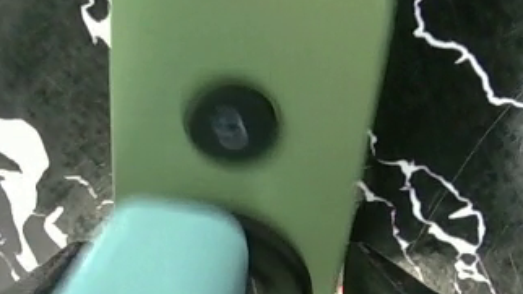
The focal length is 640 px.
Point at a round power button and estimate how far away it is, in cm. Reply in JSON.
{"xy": [234, 121], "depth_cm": 10.9}
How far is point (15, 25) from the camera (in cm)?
15.3
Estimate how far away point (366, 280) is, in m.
0.126
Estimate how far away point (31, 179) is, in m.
0.173
